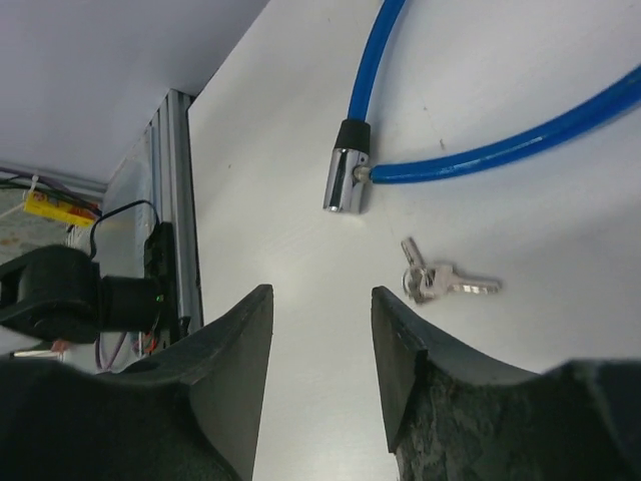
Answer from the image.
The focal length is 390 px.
How far am I from the small key near <448, 281>, measured at the fingertips?
Answer:
around 9 cm
